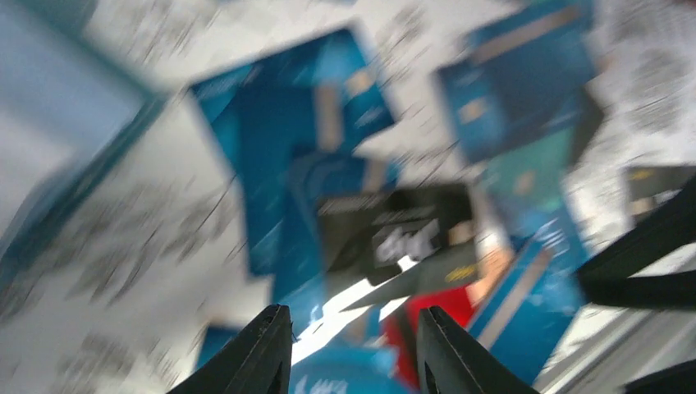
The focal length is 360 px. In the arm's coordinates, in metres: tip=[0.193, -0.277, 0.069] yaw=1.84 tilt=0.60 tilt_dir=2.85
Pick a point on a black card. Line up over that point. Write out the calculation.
Black card: pixel (656, 182)
Where the gripper would land: (307, 283)
Gap right in the picture ≈ 0.235 m
Gap up in the picture ≈ 0.048 m
Picture right, in the arm's axes = (cos(yaw), sin(yaw)) = (cos(1.84), sin(1.84)) = (-0.266, 0.964)
Picture up, in the arm's axes = (-sin(yaw), cos(yaw)) = (-0.964, -0.266)
Move = gap right × picture right + gap up × picture up = 0.235 × (-0.266, 0.964) + 0.048 × (-0.964, -0.266) = (-0.109, 0.214) m
Goal = tip + move = (0.193, -0.277) + (-0.109, 0.214) = (0.084, -0.063) m
Length of the move = √((-0.109)² + 0.214²) = 0.240 m
Lined up already (within 0.02 m)? 0.240 ≥ 0.02, so no
